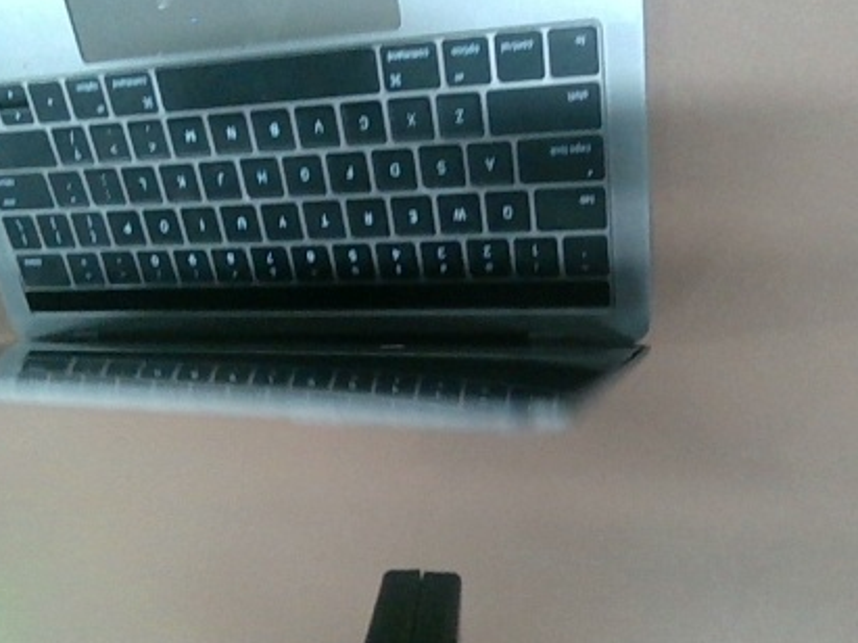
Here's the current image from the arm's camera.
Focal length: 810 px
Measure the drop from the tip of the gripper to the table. 17.6 centimeters
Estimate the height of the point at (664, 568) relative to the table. 0.0 centimeters
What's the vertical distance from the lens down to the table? 29.3 centimeters
